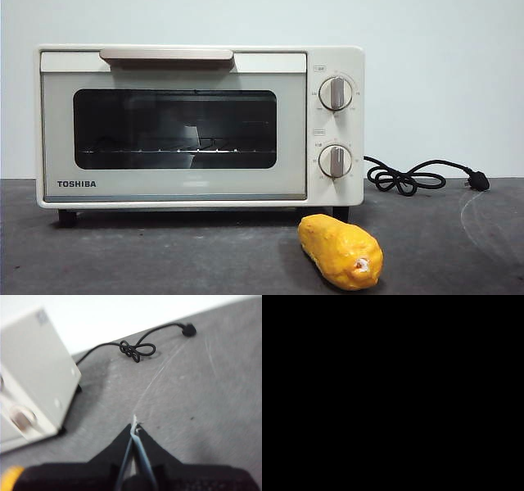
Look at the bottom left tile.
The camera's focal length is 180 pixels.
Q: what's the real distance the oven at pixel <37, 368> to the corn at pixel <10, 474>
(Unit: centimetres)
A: 17.7 cm
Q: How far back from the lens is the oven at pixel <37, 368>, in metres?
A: 0.320 m
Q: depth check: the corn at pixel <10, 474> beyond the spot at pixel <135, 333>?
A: No
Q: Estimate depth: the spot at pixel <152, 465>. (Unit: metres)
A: 0.076 m
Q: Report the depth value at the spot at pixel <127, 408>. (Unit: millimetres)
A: 356 mm
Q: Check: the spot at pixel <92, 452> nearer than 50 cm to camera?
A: Yes
